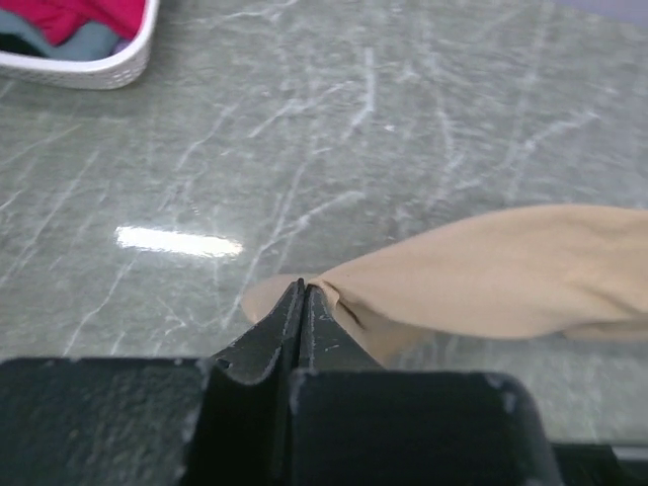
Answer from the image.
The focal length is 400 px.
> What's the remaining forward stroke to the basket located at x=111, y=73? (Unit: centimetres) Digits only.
34.1
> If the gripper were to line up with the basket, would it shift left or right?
left
